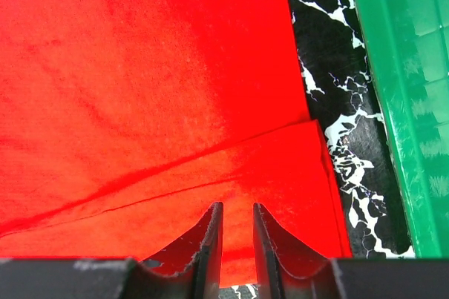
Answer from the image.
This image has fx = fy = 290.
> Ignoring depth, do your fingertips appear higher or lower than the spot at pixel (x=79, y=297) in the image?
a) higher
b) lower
a)
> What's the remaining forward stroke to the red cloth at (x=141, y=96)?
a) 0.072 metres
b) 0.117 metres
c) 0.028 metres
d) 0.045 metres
b)
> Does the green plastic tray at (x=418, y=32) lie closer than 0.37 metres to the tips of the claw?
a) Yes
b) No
a)
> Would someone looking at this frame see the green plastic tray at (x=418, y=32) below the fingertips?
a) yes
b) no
b)
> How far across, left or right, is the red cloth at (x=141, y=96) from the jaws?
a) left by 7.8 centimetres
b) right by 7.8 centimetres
a)
